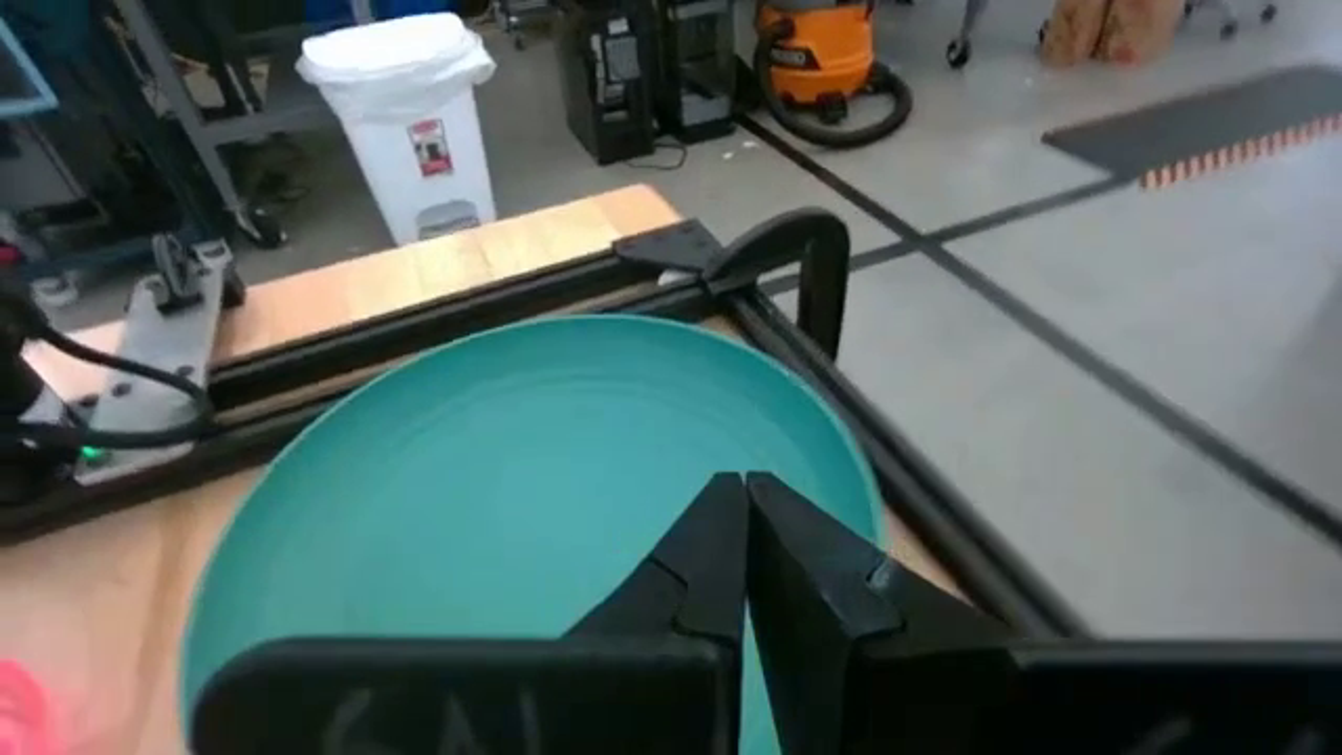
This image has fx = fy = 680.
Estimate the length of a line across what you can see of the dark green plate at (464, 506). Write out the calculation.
Physical span ≈ 24.4 cm
Edge pixels: (201, 581), (815, 394)
Apparent span = sqrt((815 - 201)^2 + (581 - 394)^2) = 642 px
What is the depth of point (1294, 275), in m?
1.851
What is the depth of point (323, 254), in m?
2.206
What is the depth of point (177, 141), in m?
2.086
